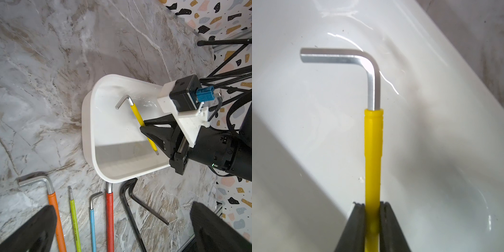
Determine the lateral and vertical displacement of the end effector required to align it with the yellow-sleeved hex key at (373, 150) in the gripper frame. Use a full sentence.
Pointing the fingers straight at the yellow-sleeved hex key at (373, 150) calls for a shift of 0.0 inches left and 1.6 inches up.
